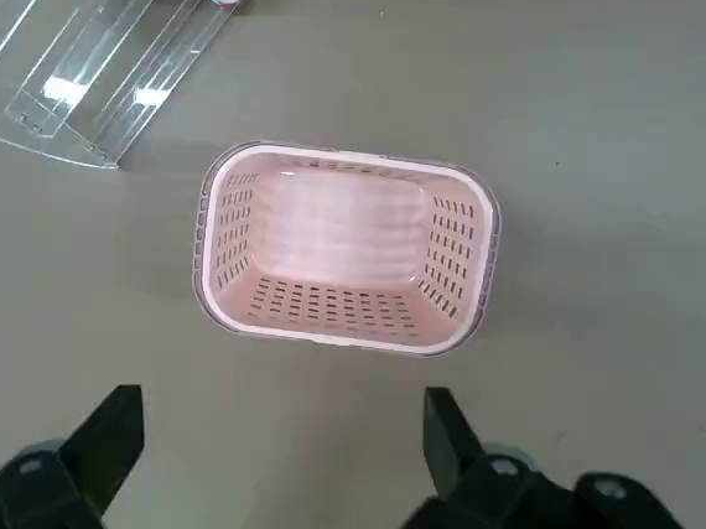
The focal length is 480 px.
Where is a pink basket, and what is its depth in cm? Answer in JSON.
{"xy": [327, 247], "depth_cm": 65.3}
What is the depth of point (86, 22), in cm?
60.9
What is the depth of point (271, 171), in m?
0.633
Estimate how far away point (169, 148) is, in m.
0.640
